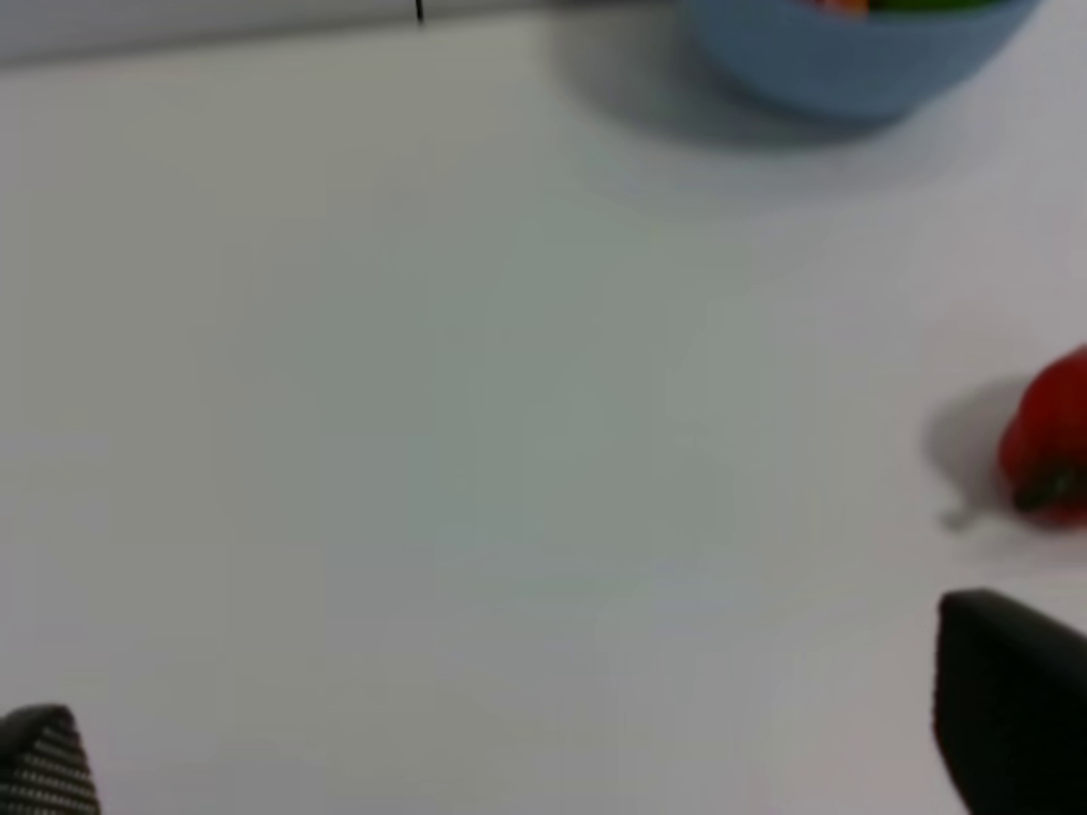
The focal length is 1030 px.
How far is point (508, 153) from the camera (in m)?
0.56
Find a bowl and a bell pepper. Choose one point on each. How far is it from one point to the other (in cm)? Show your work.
Bowl: at (848, 60), depth ≈ 50.2 cm
Bell pepper: at (1050, 435), depth ≈ 39.2 cm
Offset in the image plane ≈ 18.3 cm
Depth offset = 50.2 - 39.2 = 11.0 cm
Distance = √(offset in the image plane² + depth offset²) = √(18.3² + 11.0²) = 21.4 cm
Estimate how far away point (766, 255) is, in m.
0.51
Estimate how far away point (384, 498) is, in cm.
41.6
